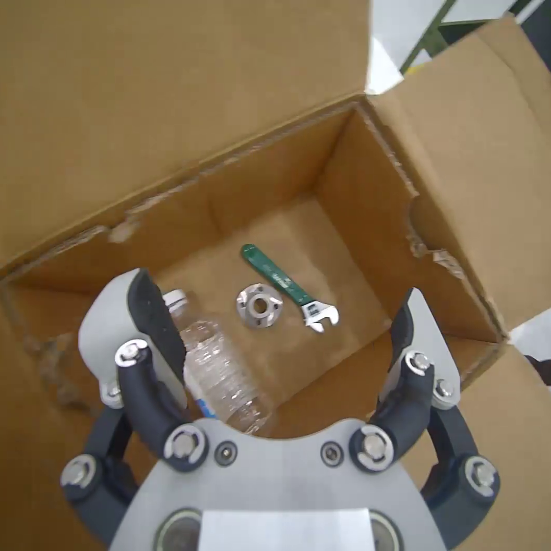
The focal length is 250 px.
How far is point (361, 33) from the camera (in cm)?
15.9
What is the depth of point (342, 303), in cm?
34.0
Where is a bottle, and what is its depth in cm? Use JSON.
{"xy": [217, 364], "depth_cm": 30.5}
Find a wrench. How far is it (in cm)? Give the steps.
Pixel: (283, 287)
Edges: (241, 255), (333, 325)
Span in pixels = sqrt((333 - 241)**2 + (325 - 255)**2) = 116 px
Real span ~ 15.3 cm
Depth = focal length * real span / span in pixels = 250 * 15.3 / 116 = 33.0 cm
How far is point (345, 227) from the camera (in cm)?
32.1
